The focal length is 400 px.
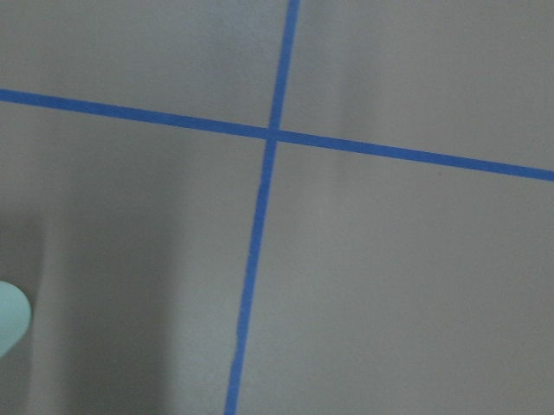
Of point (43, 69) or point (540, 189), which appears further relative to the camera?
point (540, 189)

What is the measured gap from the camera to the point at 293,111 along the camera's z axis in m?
0.36

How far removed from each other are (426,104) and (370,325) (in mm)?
213

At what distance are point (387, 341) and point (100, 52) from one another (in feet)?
1.19

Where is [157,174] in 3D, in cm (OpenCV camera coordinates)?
(-10.4, -2.8, 34.7)

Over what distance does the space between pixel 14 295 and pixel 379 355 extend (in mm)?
320

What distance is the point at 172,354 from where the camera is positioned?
34.9 centimetres

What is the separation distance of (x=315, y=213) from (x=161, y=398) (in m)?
0.21

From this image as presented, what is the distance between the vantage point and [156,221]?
34.7 cm

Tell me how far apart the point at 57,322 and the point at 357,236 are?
27.1 cm

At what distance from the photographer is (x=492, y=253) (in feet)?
1.26

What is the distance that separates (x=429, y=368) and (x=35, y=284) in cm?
36.1

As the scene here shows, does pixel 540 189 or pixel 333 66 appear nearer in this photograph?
pixel 333 66

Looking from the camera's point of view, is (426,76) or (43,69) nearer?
(43,69)

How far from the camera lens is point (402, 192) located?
37.2 centimetres

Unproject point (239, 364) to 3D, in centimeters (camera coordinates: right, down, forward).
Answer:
(-3.4, 14.2, 35.6)

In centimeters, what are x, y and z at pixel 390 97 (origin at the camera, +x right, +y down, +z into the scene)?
(10.5, -10.1, 37.0)

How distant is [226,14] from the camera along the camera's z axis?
35.2 cm

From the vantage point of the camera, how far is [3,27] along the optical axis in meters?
0.33

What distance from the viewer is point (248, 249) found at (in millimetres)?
356

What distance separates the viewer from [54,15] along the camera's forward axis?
336 millimetres
